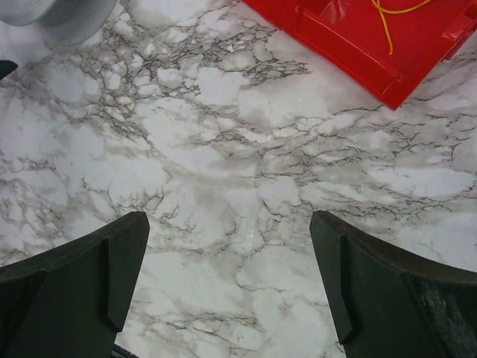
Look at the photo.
The side offset from the fingertips to the red two-compartment tray at x=418, y=29 works out to 15 centimeters right.
In the pointing direction, the distance still to close between the jaws and the red two-compartment tray at x=418, y=29 is 16 centimeters.
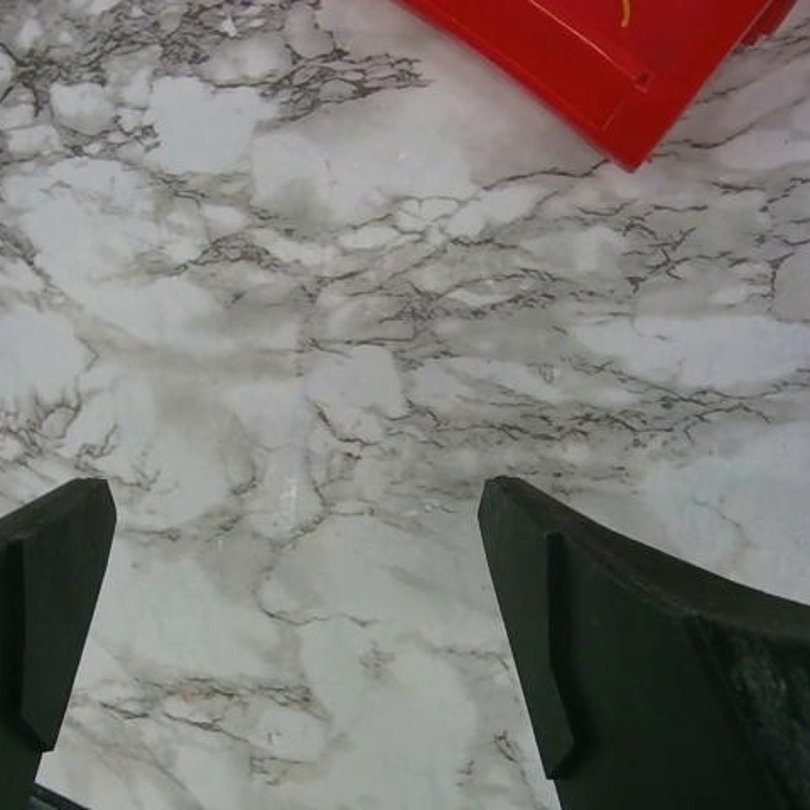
The side offset from the fingertips to the red two-compartment tray at x=618, y=66 works out to 9 centimeters right.
In the pointing direction, the distance still to close between the jaws and the red two-compartment tray at x=618, y=66 is 11 centimeters.
